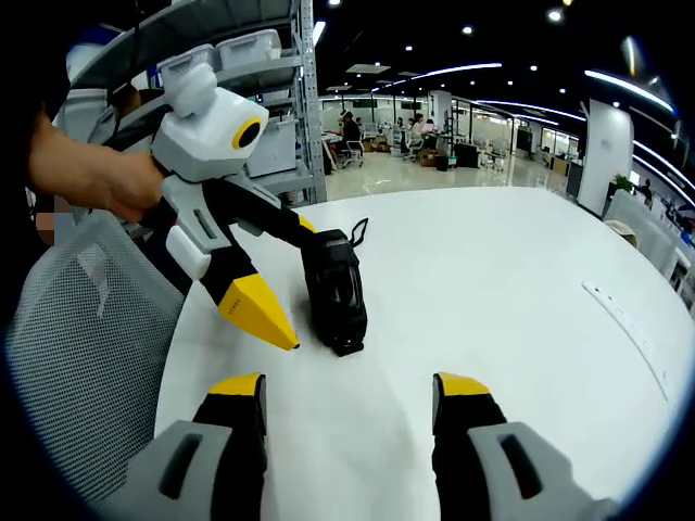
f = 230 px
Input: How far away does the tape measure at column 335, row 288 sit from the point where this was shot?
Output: Estimated at 7.0 inches.
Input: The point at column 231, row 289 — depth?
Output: It's roughly 4.1 inches from the lens.
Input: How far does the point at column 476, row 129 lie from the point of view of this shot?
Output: The depth is 172.8 inches.
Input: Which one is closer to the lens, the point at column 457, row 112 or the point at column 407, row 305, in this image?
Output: Going with the point at column 407, row 305.
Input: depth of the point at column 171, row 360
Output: 7.1 inches or so.
